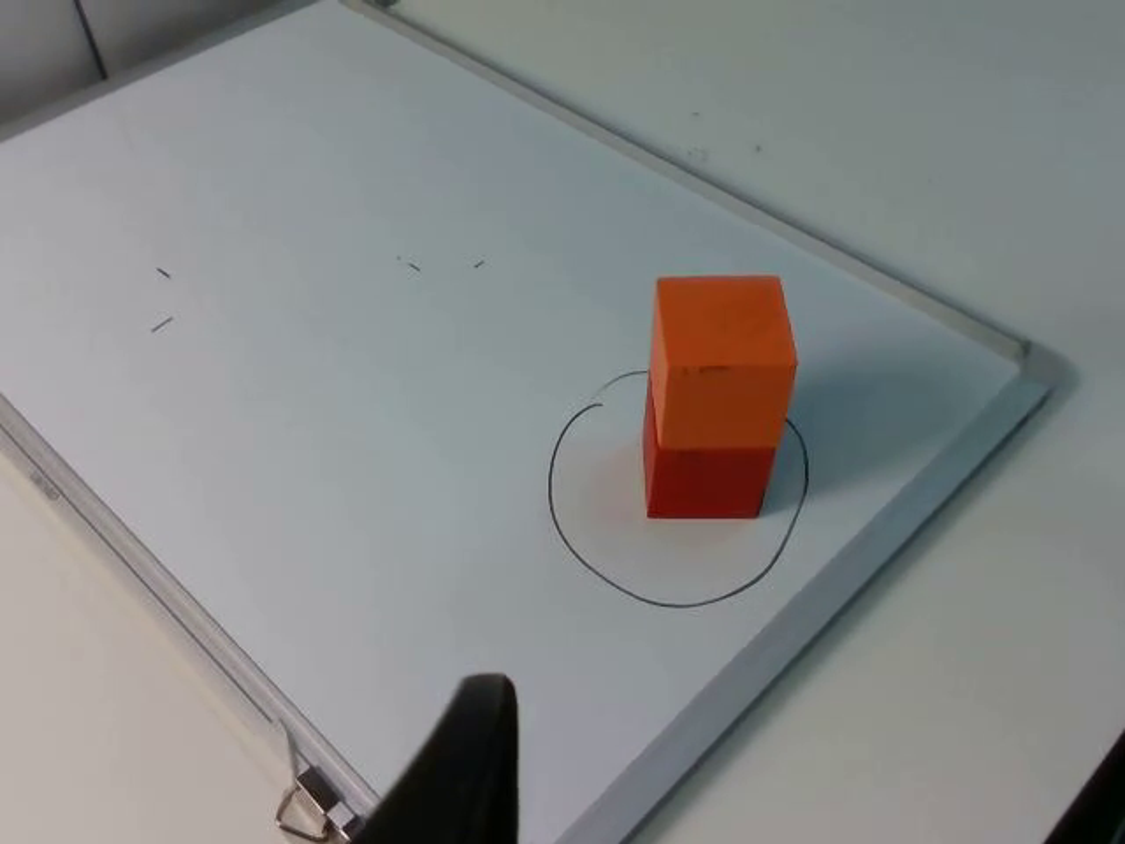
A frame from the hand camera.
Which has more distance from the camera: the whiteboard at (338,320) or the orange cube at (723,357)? whiteboard
